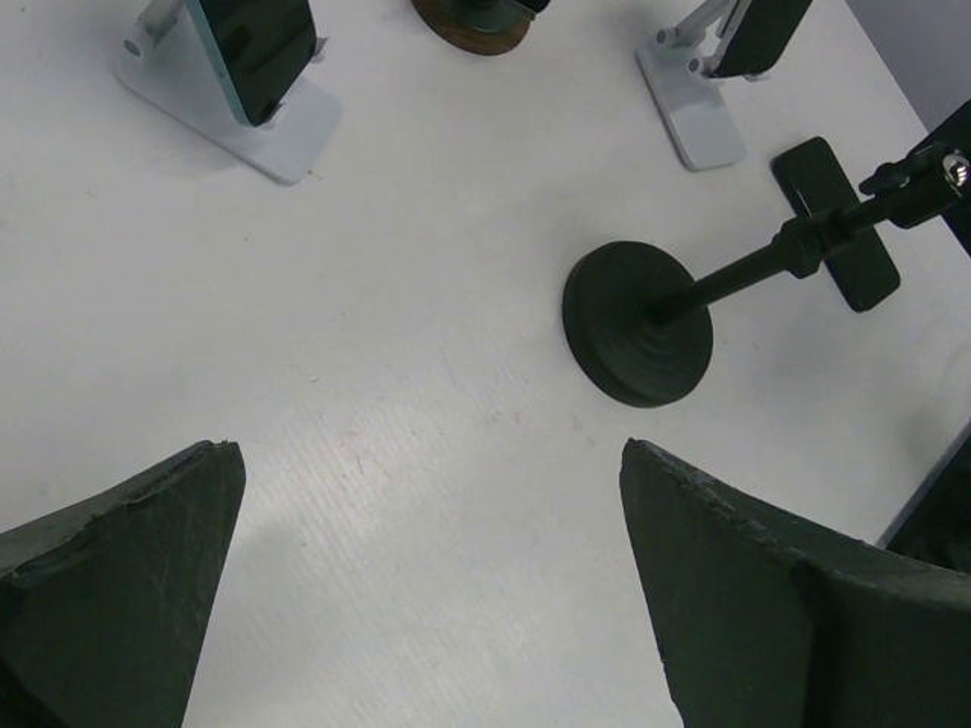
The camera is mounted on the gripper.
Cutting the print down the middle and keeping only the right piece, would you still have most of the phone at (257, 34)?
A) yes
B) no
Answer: B) no
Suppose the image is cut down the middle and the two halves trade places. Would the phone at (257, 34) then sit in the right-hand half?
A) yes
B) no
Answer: A) yes
